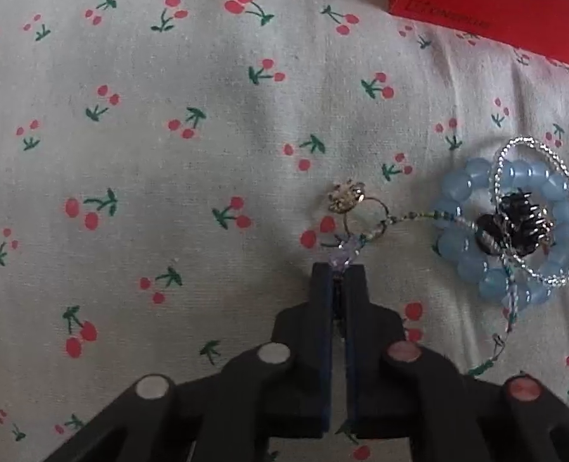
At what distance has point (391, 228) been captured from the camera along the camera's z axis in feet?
0.417

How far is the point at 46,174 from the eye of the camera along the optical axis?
4.52 inches

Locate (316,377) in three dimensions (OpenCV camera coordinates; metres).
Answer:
(0.006, 0.030, 0.076)

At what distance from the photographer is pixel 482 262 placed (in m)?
0.125

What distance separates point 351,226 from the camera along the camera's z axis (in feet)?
0.411

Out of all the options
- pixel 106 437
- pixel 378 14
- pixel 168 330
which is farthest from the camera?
pixel 378 14

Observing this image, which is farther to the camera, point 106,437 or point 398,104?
point 398,104

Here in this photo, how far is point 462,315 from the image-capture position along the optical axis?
124 mm

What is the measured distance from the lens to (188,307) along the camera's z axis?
0.117 metres

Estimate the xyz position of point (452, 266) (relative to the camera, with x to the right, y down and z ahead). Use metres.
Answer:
(0.058, 0.014, 0.128)

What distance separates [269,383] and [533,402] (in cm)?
5.2

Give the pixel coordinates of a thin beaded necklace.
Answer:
(419,216)

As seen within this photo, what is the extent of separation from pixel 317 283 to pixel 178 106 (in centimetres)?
7.2

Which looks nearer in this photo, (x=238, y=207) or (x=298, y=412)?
(x=298, y=412)

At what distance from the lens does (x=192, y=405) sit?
7.3 cm

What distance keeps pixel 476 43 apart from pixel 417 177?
7.3 centimetres

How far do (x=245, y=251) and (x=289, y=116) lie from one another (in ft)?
0.151

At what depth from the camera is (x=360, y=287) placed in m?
0.106
